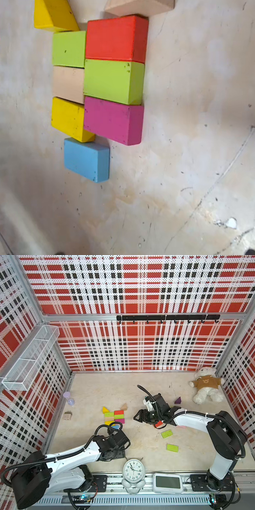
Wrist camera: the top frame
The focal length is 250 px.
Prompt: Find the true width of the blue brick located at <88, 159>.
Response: I'd say 3.1 centimeters.

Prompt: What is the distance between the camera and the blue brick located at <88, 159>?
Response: I'd estimate 22.8 centimeters.

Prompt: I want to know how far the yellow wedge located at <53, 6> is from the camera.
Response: The yellow wedge located at <53, 6> sits about 24.0 centimeters away.

